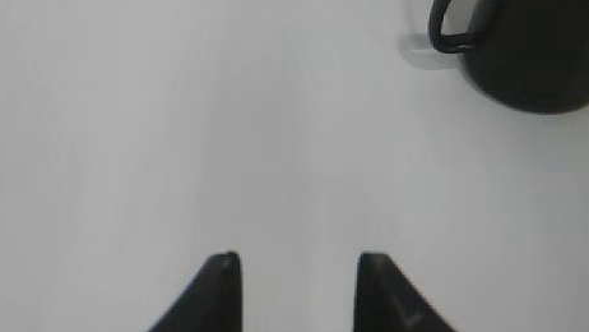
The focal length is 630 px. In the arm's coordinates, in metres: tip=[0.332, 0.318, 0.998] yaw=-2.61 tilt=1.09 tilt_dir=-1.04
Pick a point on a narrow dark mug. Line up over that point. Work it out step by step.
Narrow dark mug: at (524, 52)
Where the gripper would land: below the image
Offset right in the image ~ 0.133 m
Offset up in the image ~ 0.214 m
Image right, in the arm's axes = (cos(yaw), sin(yaw)) = (cos(-2.61), sin(-2.61)) = (-0.862, -0.507)
Image up, in the arm's axes = (-sin(yaw), cos(yaw)) = (0.507, -0.862)
Move = offset right * image right + offset up * image up = 0.133 * (-0.862, -0.507) + 0.214 * (0.507, -0.862) = (-0.006, -0.252) m
Goal = tip + move = (0.332, 0.318) + (-0.006, -0.252) = (0.326, 0.066) m
Length of the move = sqrt((-0.006)**2 + (-0.252)**2) = 0.252 m
Already lined up (within 0.02 m)? 0.252 >= 0.02, so no
